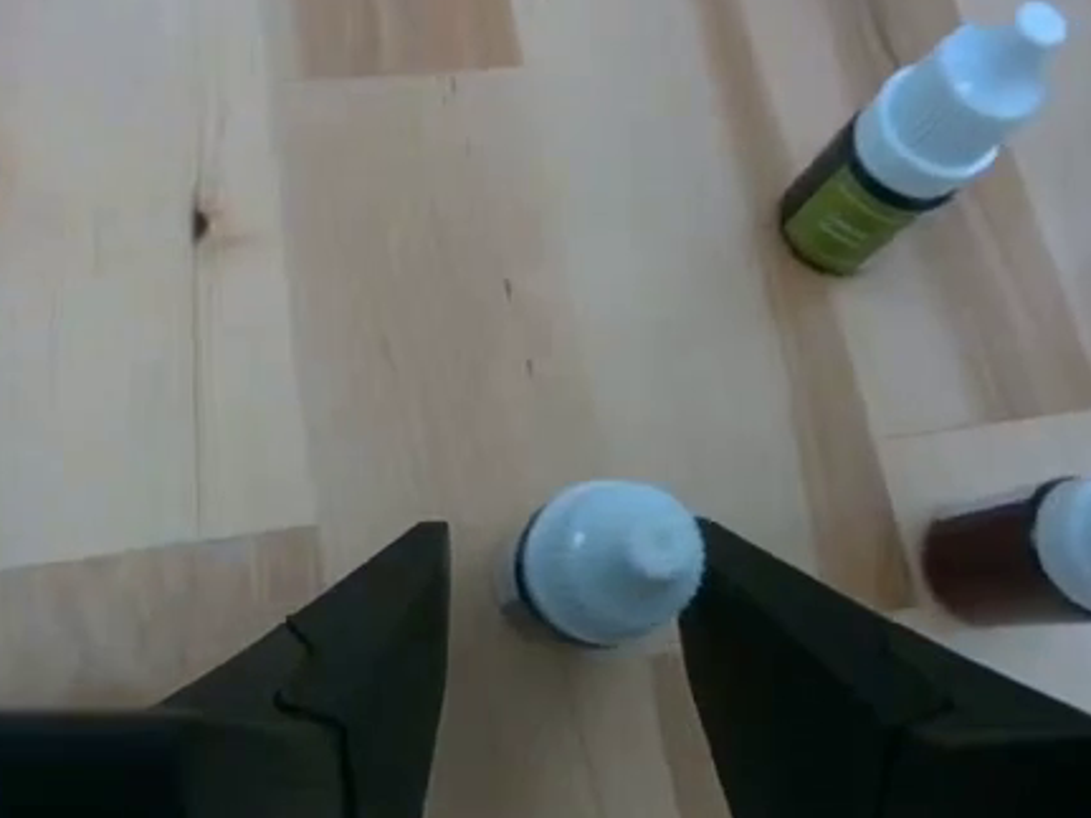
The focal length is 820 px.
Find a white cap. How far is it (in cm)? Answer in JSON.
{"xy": [947, 110], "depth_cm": 10.3}
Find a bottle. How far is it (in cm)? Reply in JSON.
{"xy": [912, 148], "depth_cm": 10.9}
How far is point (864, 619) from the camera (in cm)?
7.5
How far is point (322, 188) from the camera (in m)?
0.132
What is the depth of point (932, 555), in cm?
12.4
